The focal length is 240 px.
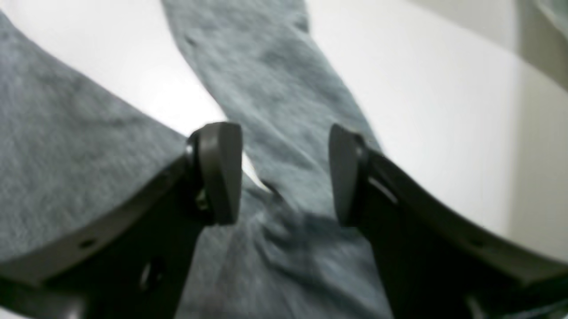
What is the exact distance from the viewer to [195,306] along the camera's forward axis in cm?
17.2

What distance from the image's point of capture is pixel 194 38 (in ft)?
0.700

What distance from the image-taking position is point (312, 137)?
20.7 centimetres

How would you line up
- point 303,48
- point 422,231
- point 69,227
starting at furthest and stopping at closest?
point 303,48, point 69,227, point 422,231

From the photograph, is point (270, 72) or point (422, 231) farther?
point (270, 72)

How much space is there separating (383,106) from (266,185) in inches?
5.25

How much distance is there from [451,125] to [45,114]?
13.69 inches

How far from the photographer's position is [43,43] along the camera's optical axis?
19.3 centimetres

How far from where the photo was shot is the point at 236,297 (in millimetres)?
175

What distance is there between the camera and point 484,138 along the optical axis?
23.8 cm

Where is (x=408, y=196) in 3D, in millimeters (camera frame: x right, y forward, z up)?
(35, 69, -11)

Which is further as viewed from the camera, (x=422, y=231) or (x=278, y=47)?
(x=278, y=47)

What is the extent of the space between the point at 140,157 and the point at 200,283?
104 mm

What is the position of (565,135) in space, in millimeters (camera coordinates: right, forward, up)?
(302, 255, 26)

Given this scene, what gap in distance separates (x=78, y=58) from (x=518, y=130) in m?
0.414

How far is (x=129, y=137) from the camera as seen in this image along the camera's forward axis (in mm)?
187

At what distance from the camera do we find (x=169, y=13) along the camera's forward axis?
0.215 metres

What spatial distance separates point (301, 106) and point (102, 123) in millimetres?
159

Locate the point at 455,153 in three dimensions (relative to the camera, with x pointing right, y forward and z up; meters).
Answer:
(0.161, 0.228, 0.006)

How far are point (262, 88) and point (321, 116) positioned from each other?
0.057 metres

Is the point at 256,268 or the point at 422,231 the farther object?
the point at 256,268

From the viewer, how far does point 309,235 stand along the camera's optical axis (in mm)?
185

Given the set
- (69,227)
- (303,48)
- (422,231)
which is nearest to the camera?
(422,231)
